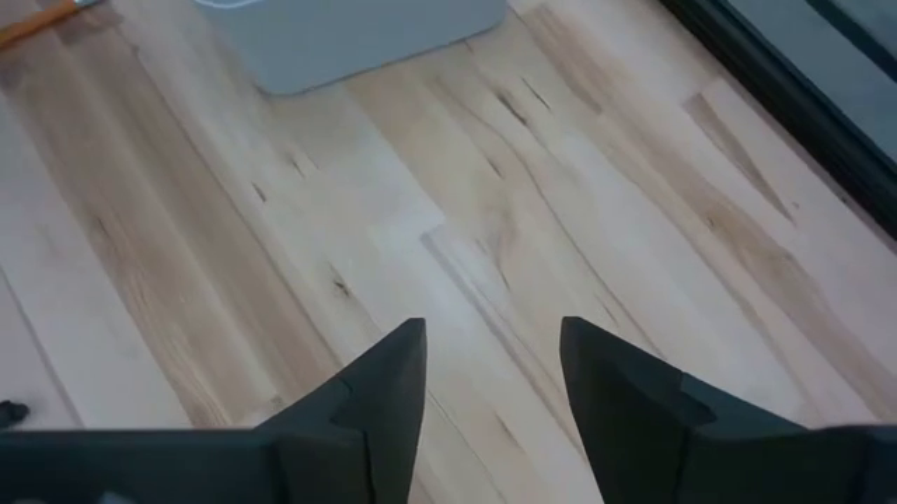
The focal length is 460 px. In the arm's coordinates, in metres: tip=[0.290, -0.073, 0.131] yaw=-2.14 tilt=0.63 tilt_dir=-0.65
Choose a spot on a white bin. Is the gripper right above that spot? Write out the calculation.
White bin: pixel (303, 42)
Going straight down, the gripper lands at: (454, 358)
Error right in the picture ≈ -0.086 m
Error up in the picture ≈ 0.166 m
Picture right, in the arm's axes = (cos(yaw), sin(yaw)) = (cos(-2.14), sin(-2.14)) = (-0.539, -0.842)
Picture up, in the arm's axes = (-sin(yaw), cos(yaw)) = (0.842, -0.539)
Move = error right × picture right + error up × picture up = -0.086 × (-0.539, -0.842) + 0.166 × (0.842, -0.539) = (0.186, -0.017) m
New position = tip + move = (0.290, -0.073) + (0.186, -0.017) = (0.476, -0.090) m
Distance to move = √(0.186² + (-0.017)²) = 0.187 m
Lined up (within 0.02 m)? 0.187 ≥ 0.02, so no
